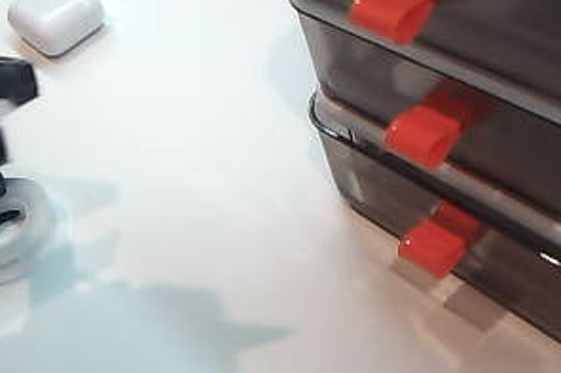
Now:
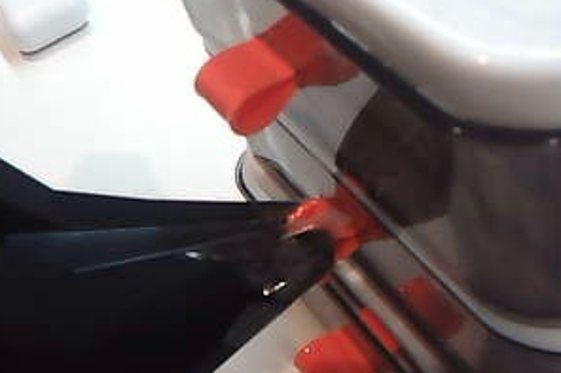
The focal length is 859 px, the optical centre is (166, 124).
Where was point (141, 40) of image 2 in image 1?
[153, 35]
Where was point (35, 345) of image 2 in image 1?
moved
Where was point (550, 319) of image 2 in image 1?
out of view
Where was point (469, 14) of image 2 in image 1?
out of view
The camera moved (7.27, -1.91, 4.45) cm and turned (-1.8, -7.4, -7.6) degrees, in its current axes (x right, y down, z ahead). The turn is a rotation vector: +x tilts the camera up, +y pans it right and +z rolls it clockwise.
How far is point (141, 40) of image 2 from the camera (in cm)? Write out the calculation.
Same point in image 1: (153, 35)
Lens distortion: small
Corrected for the turn = (153, 35) rotated by (1.8, 7.4, 7.6) degrees = (278, 13)
Shift in x = 278 - 141 = 137 px
Pixels from centre = 278 - 166 = 112 px
Depth = (focal length × move right - pixels from centre × move ahead) / shift = (859 × 7.27 - 112 × 4.45) / 137 = (6244.93 - 498.4) / 137 = 5746.53 / 137 = 41.9 cm
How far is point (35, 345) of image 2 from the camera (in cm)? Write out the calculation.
Same point in image 1: it moved, so can't triangulate
Depth by eye ≈ 15.9 cm
